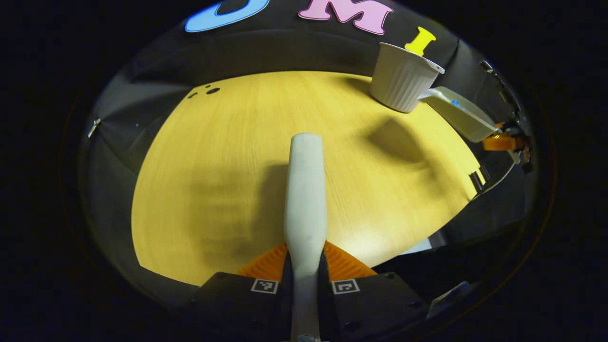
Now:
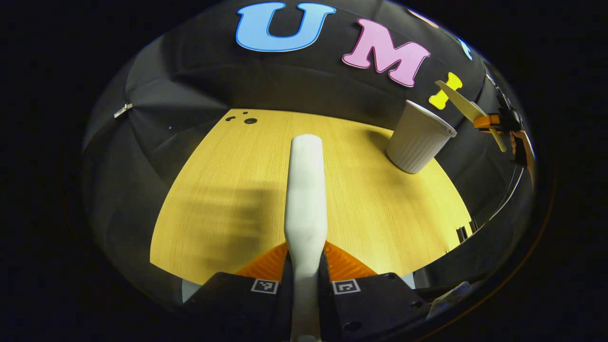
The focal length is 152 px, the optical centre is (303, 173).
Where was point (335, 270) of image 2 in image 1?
on the gripper
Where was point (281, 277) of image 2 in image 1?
on the gripper
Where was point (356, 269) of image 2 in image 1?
on the gripper
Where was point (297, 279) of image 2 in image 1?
on the gripper
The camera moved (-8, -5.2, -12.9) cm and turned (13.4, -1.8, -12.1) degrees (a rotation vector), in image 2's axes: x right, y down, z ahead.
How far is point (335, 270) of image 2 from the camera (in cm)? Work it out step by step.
In image 1: it moves with the camera, so can't triangulate
Depth by eye ≈ 8.6 cm
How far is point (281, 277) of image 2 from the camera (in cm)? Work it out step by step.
In image 1: it moves with the camera, so can't triangulate
Depth by eye ≈ 7.8 cm
